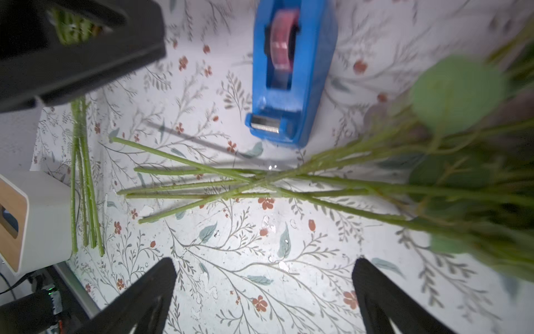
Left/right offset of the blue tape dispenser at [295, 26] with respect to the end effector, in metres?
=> 0.021 metres to the right
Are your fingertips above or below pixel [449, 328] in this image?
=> Above
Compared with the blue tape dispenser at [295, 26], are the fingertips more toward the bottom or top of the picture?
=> Bottom
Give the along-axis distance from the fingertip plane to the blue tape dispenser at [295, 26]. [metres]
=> Roughly 0.099 metres
